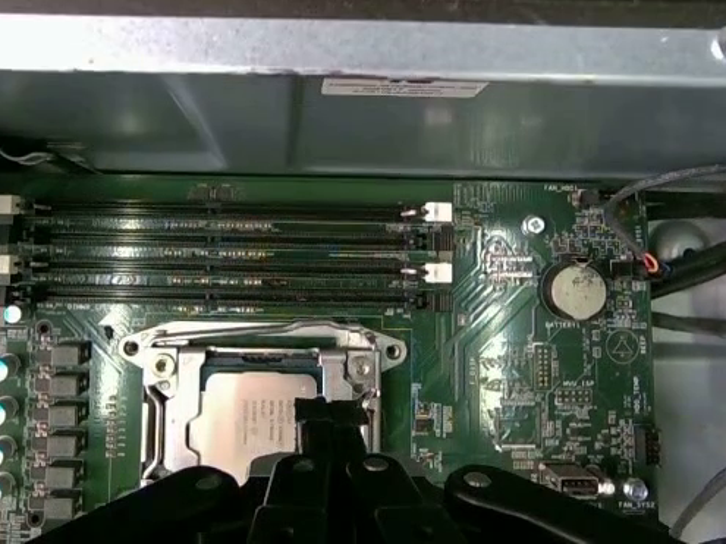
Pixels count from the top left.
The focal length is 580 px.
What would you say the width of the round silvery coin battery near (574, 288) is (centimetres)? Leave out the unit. 2.4
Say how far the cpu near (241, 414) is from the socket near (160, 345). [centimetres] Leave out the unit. 3.7
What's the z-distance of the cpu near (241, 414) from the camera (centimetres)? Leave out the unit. 19.9
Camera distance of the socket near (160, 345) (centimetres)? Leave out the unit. 20.6
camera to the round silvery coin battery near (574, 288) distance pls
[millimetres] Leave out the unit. 207
